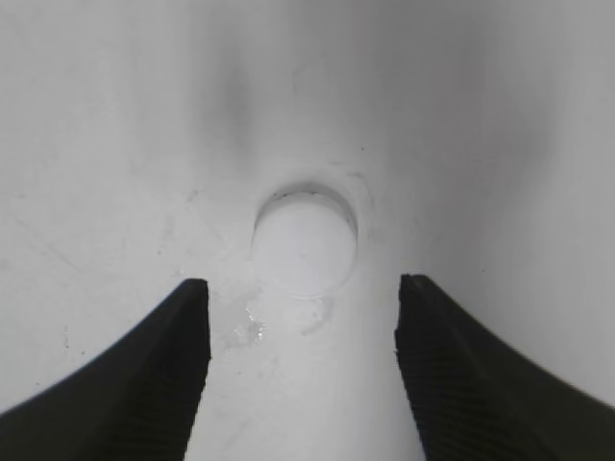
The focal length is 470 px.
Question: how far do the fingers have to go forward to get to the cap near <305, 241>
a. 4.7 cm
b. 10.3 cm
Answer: a. 4.7 cm

